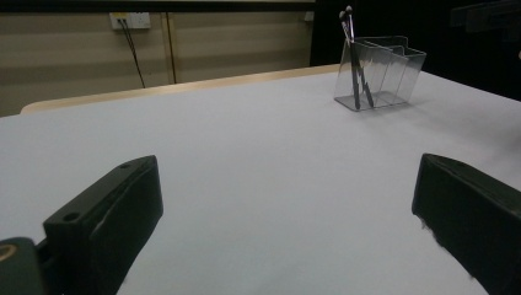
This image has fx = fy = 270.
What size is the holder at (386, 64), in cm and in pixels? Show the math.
Actual size ≈ 13.2 cm
Opposite edges: (338, 73), (418, 73)
Size in the image = 418 − 338 = 80 px
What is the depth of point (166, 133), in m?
0.341
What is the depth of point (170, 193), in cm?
25.2
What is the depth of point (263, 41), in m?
1.666
